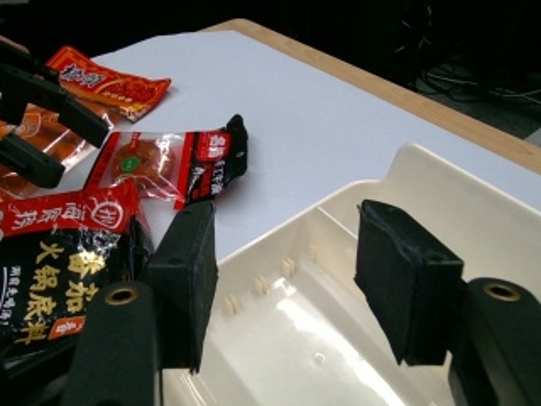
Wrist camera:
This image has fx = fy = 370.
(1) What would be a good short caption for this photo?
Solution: A gripper hovers near colourful food packets and an empty plastic container.
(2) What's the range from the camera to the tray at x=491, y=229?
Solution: 22.2 cm
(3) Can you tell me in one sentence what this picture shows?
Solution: A robot gripper's black fingers reach over an empty cream plastic container on a white-covered table, with several shiny food packets lying to the left.
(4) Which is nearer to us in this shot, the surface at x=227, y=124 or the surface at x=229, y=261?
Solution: The surface at x=229, y=261
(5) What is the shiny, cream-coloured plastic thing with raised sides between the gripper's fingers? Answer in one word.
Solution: Tray
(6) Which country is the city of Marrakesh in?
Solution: Marrakesh is in Morocco.
